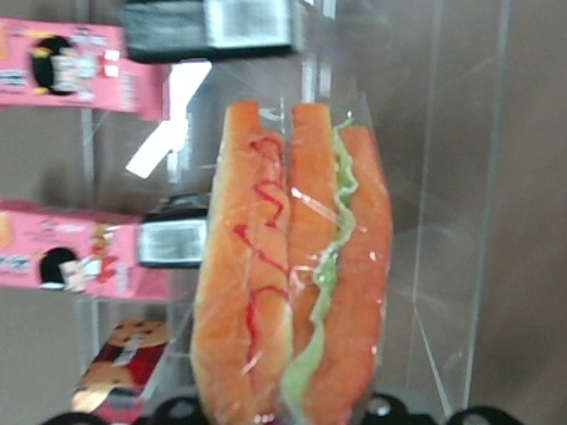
Is the pink packets at (x=60, y=58) further away from the camera than the sandwich at (x=294, y=272)? Reply YES or NO.
YES
Between pixel (x=85, y=360) and pixel (x=157, y=395), which is further from where the shot was taken? Answer in a sentence.
That's pixel (x=85, y=360).
How far is pixel (x=240, y=251) from where the picture was taken? Tell me briefly.
Roughly 0.134m from the viewpoint.
